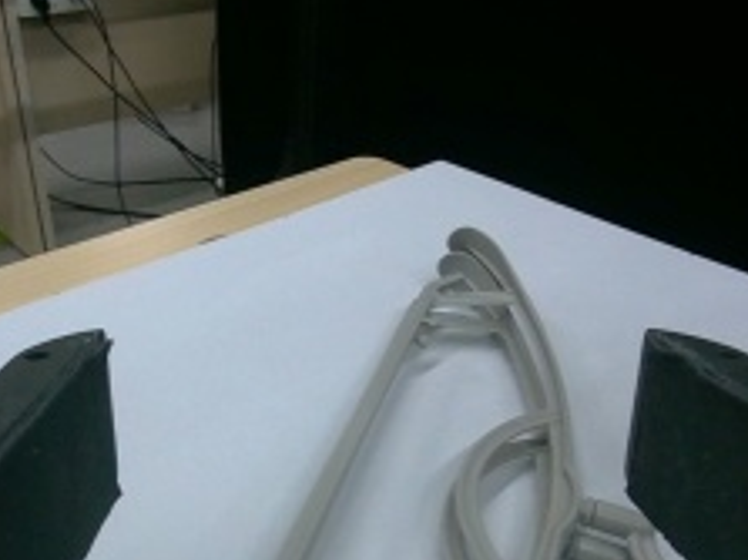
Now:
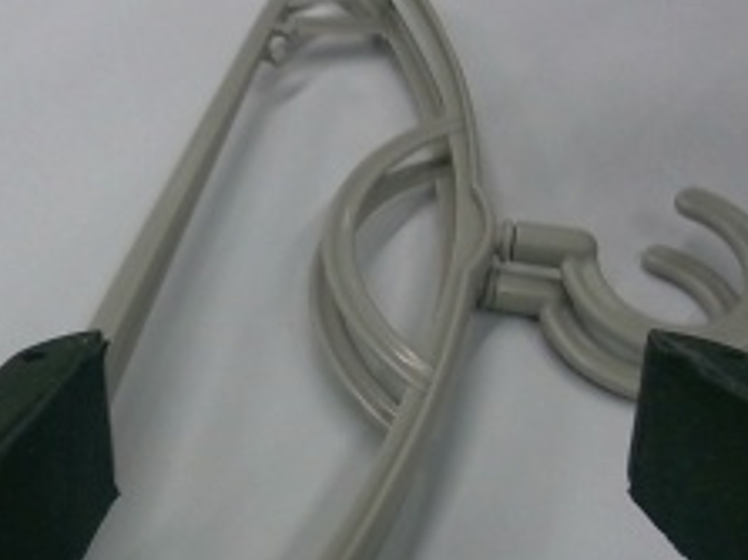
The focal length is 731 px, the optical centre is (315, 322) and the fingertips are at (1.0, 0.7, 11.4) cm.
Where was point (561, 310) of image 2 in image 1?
out of view
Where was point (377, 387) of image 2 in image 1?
out of view
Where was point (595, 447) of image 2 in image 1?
out of view
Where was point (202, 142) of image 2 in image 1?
[374, 393]
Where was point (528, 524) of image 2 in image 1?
out of view
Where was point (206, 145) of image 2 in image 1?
[376, 395]
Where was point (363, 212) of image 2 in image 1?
[487, 467]
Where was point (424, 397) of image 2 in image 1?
out of view
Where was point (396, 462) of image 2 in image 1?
out of view
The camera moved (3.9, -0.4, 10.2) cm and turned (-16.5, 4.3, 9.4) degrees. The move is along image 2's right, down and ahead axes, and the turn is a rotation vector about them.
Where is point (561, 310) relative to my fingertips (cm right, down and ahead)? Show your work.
Match in image 1: out of view, so can't triangulate
Depth ≈ 22.4 cm
Right of the camera = (x - centre x) * depth / focal length = (561 - 315) * 22.4 / 731 = 7.5 cm
Down from the camera = (y - centre y) * depth / focal length = (310 - 322) * 22.4 / 731 = -0.4 cm
From the fingertips = (right, down, depth) - fingertips = (7.5, -0.4, 22.4) - (1.0, 0.7, 11.4) = (6.5, -1.1, 11.0) cm
Between the fingers? no
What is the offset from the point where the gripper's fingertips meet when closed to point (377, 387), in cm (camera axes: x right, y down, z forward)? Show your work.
Match in image 1: out of view, so can't triangulate
Depth ≈ 21.0 cm
Right of the camera = (x - centre x) * depth / focal length = (377 - 315) * 21.0 / 731 = 1.8 cm
Down from the camera = (y - centre y) * depth / focal length = (387 - 322) * 21.0 / 731 = 1.9 cm
From the fingertips = (right, down, depth) - fingertips = (1.8, 1.9, 21.0) - (1.0, 0.7, 11.4) = (0.8, 1.2, 9.6) cm
Between the fingers? no
